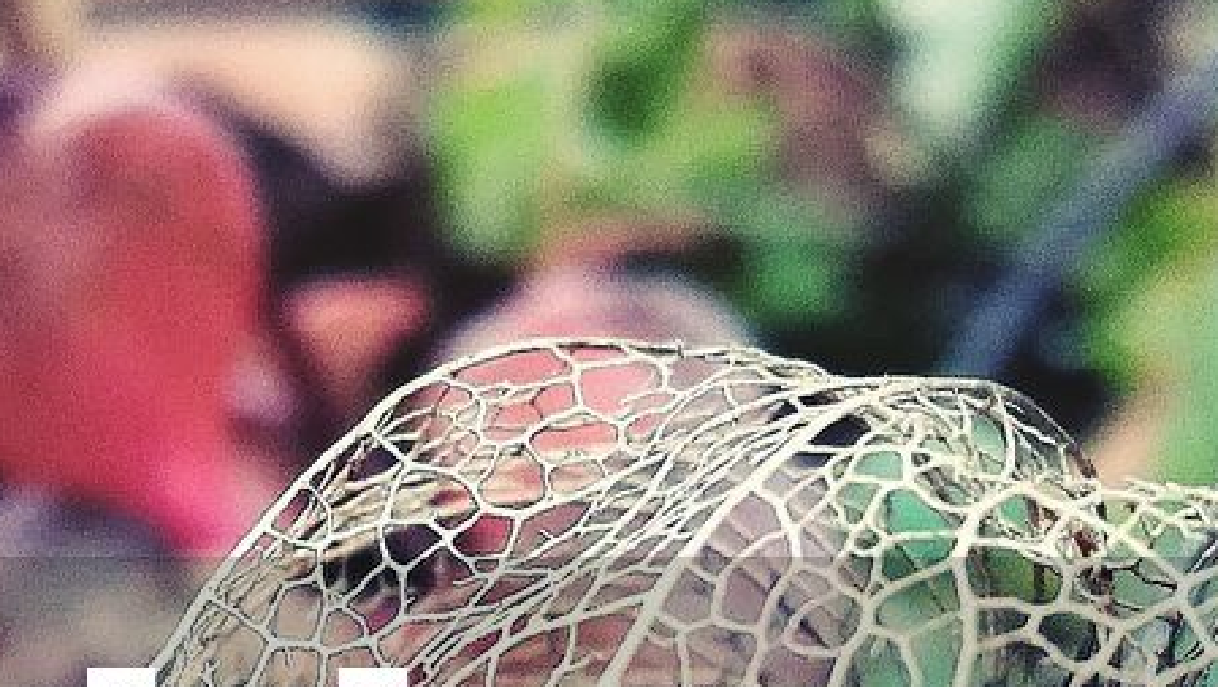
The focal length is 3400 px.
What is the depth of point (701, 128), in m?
0.20
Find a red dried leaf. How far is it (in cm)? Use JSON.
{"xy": [101, 302], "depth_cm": 14.6}
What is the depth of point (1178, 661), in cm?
9.7
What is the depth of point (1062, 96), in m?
0.20
